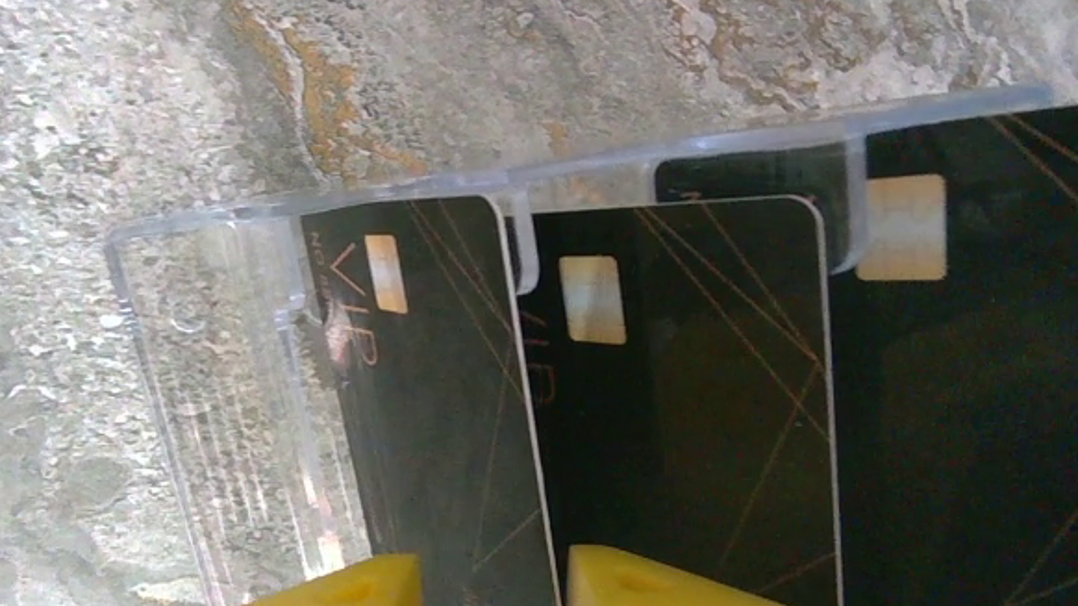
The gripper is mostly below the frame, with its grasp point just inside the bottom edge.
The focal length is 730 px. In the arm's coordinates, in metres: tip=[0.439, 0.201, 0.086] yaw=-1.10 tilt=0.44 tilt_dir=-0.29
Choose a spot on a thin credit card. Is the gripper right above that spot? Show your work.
Thin credit card: pixel (956, 314)
Going straight down, the gripper lands at: (485, 568)
Error right in the image ≈ 0.042 m
Error up in the image ≈ 0.036 m
Image right, in the arm's axes = (cos(yaw), sin(yaw)) = (cos(-1.10), sin(-1.10)) = (0.454, -0.891)
Image up, in the arm's axes = (-sin(yaw), cos(yaw)) = (0.891, 0.454)
Move = error right × image right + error up × image up = 0.042 × (0.454, -0.891) + 0.036 × (0.891, 0.454) = (0.051, -0.021) m
Goal = tip + move = (0.439, 0.201) + (0.051, -0.021) = (0.490, 0.180) m
Length of the move = √(0.051² + (-0.021)²) = 0.055 m
Lined up (within 0.02 m)? 0.055 ≥ 0.02, so no
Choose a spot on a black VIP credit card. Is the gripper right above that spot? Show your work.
Black VIP credit card: pixel (408, 273)
Going straight down, the gripper lands at: (485, 568)
Error right in the image ≈ -0.008 m
Error up in the image ≈ 0.040 m
Image right, in the arm's axes = (cos(yaw), sin(yaw)) = (cos(-1.10), sin(-1.10)) = (0.454, -0.891)
Image up, in the arm's axes = (-sin(yaw), cos(yaw)) = (0.891, 0.454)
Move = error right × image right + error up × image up = -0.008 × (0.454, -0.891) + 0.040 × (0.891, 0.454) = (0.032, 0.025) m
Goal = tip + move = (0.439, 0.201) + (0.032, 0.025) = (0.471, 0.226) m
Length of the move = √(0.032² + 0.025²) = 0.041 m
Lined up (within 0.02 m)? 0.041 ≥ 0.02, so no
